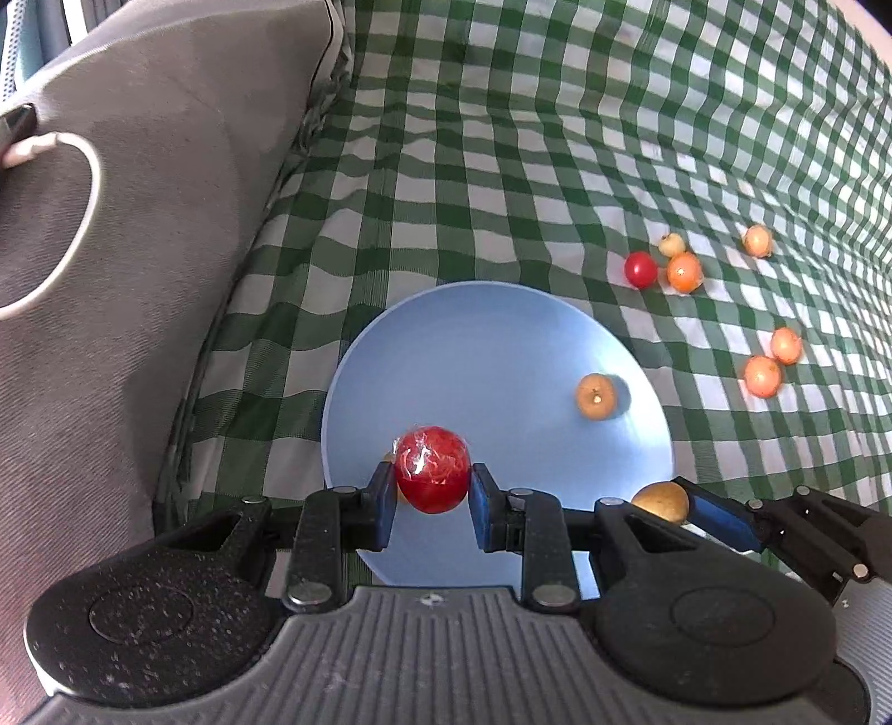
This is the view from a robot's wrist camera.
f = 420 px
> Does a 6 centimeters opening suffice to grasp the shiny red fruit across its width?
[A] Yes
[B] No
A
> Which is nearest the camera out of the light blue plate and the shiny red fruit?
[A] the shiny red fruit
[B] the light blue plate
A
